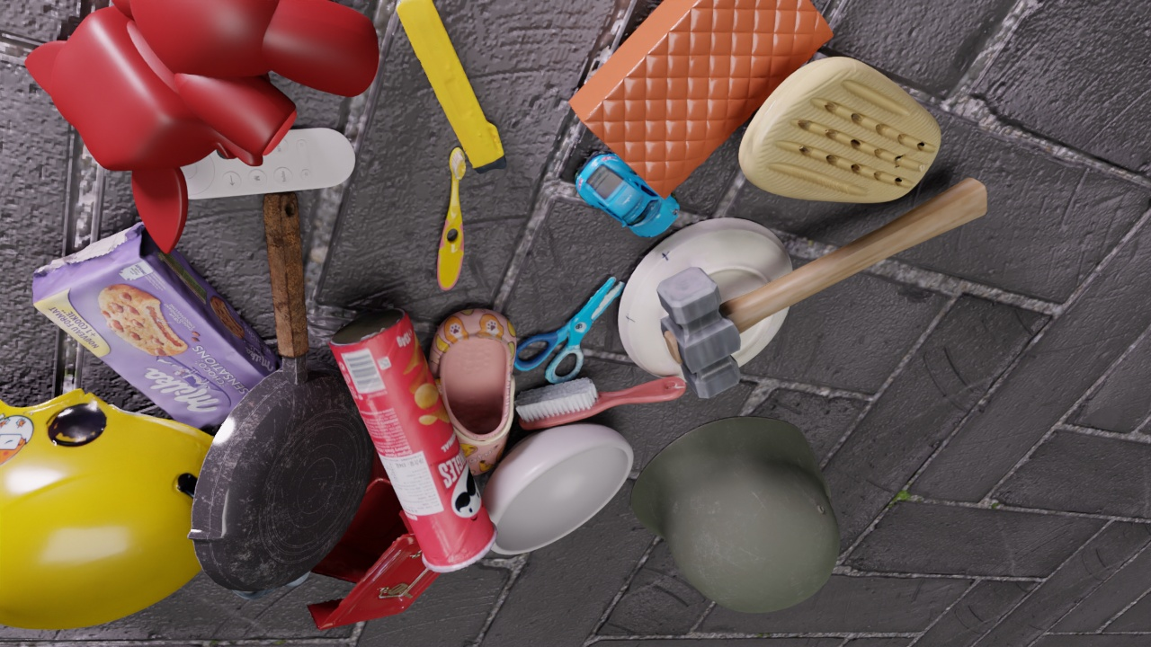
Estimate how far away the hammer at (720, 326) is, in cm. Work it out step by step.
Edges: (667, 347), (985, 189)
Real span parallel to the image plane ≈ 32.3 cm
Span in pixels = √((985 − 667)² + (347 − 189)²) = 355 px
Focal length ≈ 830 px
Distance = focal length × real span / span in pixels = 830 × 32.3 / 355 = 75.5 cm
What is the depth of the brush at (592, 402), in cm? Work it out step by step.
Edges: (517, 413), (682, 378)
Real span parallel to the image plane ≈ 16.5 cm
Span in pixels = √((682 − 517)² + (413 − 378)²) = 169 px
Distance = focal length × real span / span in pixels = 830 × 16.5 / 169 = 81.0 cm
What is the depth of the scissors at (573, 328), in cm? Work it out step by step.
Edges: (513, 365), (624, 284)
Real span parallel to the image plane ≈ 13.0 cm
Span in pixels = √((624 − 513)² + (365 − 284)²) = 137 px
Distance = focal length × real span / span in pixels = 830 × 13.0 / 137 = 78.8 cm
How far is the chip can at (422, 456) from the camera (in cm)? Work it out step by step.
Edges: (362, 316), (466, 566)
Real span parallel to the image plane ≈ 23.5 cm
Span in pixels = √((466 − 362)² + (566 − 316)²) = 271 px
Distance = focal length × real span / span in pixels = 830 × 23.5 / 271 = 72.0 cm
